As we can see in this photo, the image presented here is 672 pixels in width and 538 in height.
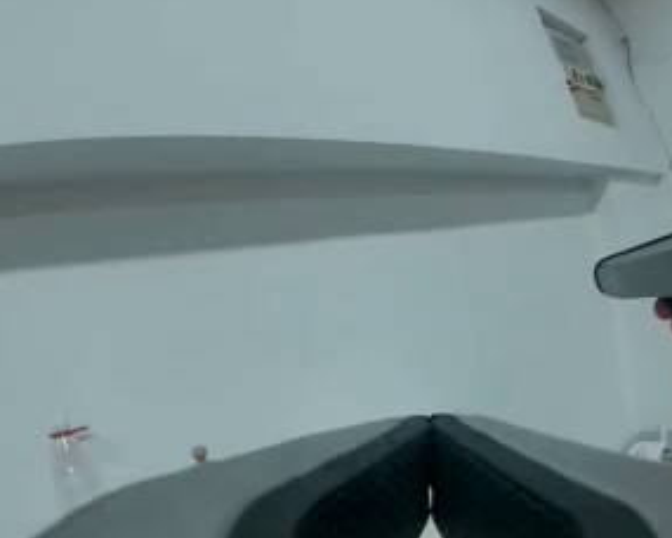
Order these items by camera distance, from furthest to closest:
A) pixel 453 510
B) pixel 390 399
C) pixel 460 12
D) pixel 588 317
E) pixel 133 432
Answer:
pixel 588 317, pixel 460 12, pixel 390 399, pixel 133 432, pixel 453 510

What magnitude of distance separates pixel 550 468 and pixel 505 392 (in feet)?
3.02

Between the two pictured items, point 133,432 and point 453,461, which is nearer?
point 453,461

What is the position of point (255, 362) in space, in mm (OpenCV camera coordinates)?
(-155, 176, 688)

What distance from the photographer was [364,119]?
66.9 centimetres

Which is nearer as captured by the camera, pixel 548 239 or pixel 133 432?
pixel 133 432

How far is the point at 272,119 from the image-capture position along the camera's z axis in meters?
0.61

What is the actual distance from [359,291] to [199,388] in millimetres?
369

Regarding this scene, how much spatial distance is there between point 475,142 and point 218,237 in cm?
60.1

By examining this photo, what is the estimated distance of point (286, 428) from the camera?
682 mm

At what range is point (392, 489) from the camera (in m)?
0.09

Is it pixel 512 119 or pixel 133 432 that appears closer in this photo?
pixel 133 432

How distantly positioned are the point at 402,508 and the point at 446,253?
2.687 feet

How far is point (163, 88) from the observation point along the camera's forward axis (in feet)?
1.83

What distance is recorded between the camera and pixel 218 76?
59.1 cm

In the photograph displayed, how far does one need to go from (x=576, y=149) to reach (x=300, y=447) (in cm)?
121.5

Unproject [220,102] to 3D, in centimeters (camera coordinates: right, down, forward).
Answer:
(-20.5, -27.7, 58.4)

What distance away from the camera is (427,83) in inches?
29.51

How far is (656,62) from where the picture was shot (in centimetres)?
123.8

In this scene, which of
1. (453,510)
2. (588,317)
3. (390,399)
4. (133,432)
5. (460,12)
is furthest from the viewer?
(588,317)

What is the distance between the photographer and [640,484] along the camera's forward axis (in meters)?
0.05

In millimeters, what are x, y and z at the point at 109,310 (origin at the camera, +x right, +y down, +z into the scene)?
(-409, 75, 626)

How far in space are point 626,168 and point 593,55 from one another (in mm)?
639
